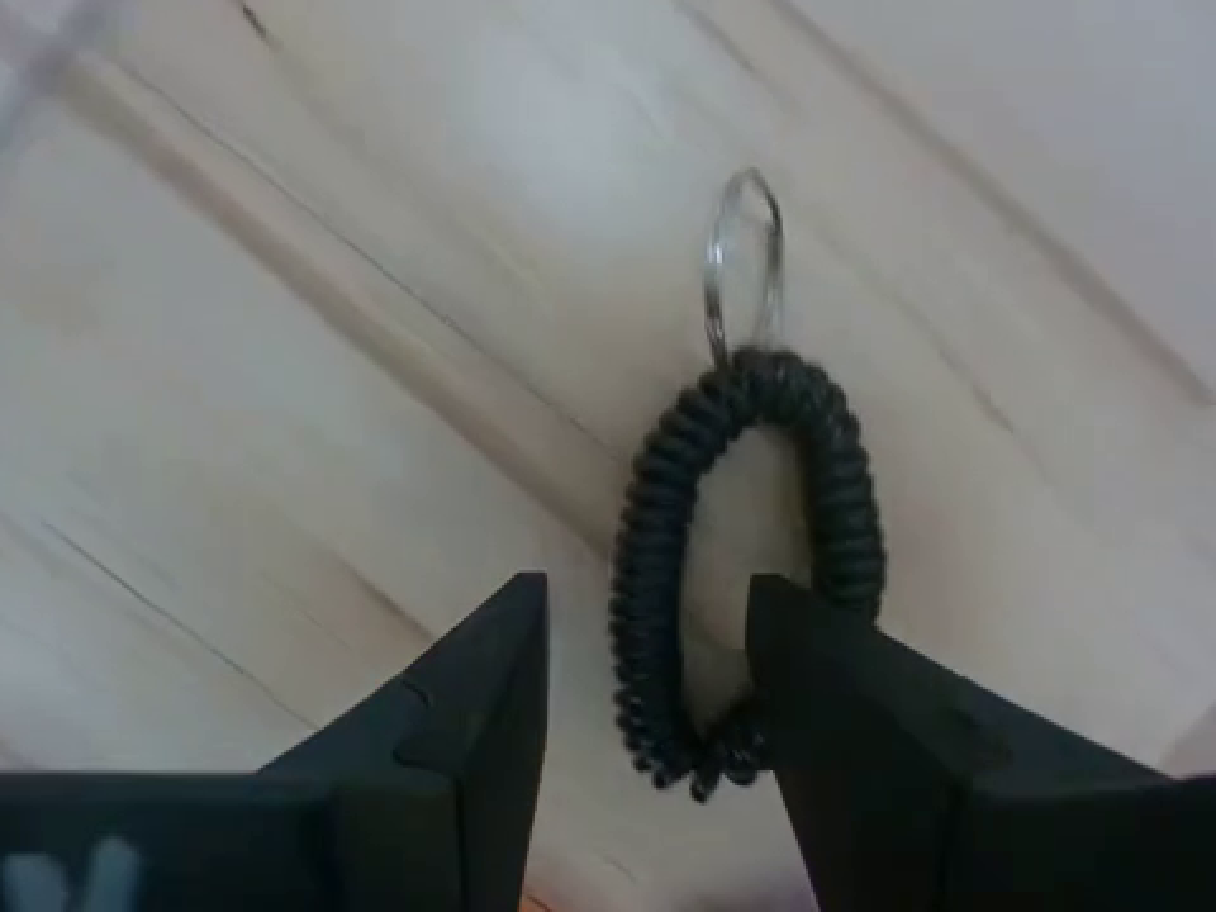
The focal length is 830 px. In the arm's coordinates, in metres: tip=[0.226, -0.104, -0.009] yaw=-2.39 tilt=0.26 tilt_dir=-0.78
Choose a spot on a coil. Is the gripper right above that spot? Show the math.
Coil: pixel (644, 596)
Spot straight below the gripper: (651, 602)
Gap right in the image ≈ -0.001 m
Gap up in the image ≈ 0.001 m
Image right, in the arm's axes = (cos(yaw), sin(yaw)) = (cos(-2.39), sin(-2.39)) = (-0.731, -0.683)
Image up, in the arm's axes = (-sin(yaw), cos(yaw)) = (0.683, -0.731)
Move = gap right × image right + gap up × image up = -0.001 × (-0.731, -0.683) + 0.001 × (0.683, -0.731) = (0.001, 0.000) m
New position = tip + move = (0.226, -0.104) + (0.001, 0.000) = (0.227, -0.104) m
Length of the move = √(0.001² + 0.000²) = 0.001 m
Lined up (within 0.02 m)? 0.001 < 0.02, so yes
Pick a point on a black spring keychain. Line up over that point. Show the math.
Black spring keychain: pixel (751, 563)
Spot straight below the gripper: (651, 602)
Gap right in the image ≈ 0.014 m
Gap up in the image ≈ 0.003 m
Image right, in the arm's axes = (cos(yaw), sin(yaw)) = (cos(-2.39), sin(-2.39)) = (-0.731, -0.683)
Image up, in the arm's axes = (-sin(yaw), cos(yaw)) = (0.683, -0.731)
Move = gap right × image right + gap up × image up = 0.014 × (-0.731, -0.683) + 0.003 × (0.683, -0.731) = (-0.008, -0.012) m
New position = tip + move = (0.226, -0.104) + (-0.008, -0.012) = (0.218, -0.116) m
Length of the move = √((-0.008)² + (-0.012)²) = 0.014 m
Lined up before moving (within 0.02 m)? 0.014 < 0.02, so yes
